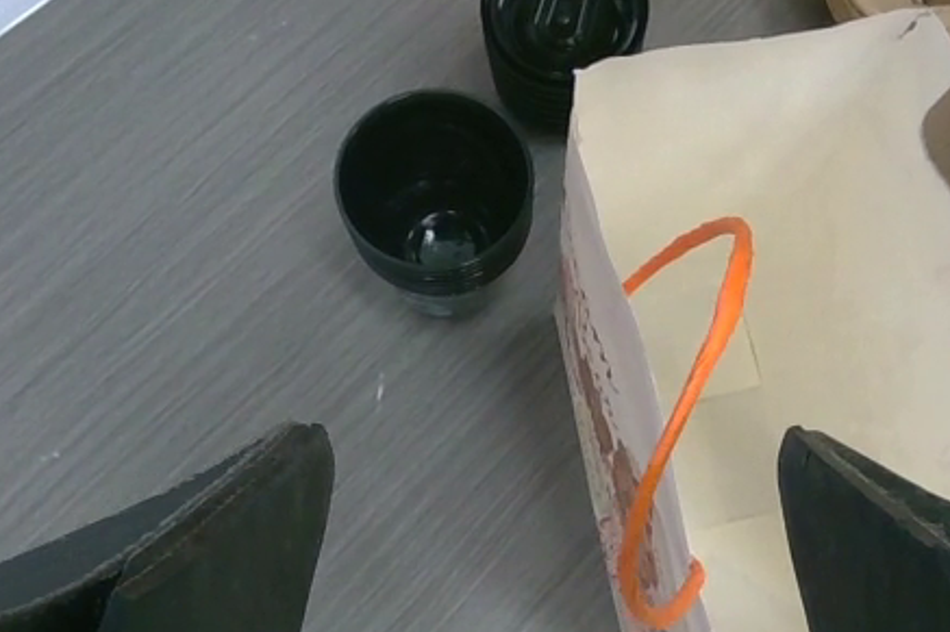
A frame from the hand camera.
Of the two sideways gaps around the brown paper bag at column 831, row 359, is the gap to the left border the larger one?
yes
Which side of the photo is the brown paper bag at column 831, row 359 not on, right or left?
left
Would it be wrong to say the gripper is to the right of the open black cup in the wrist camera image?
no
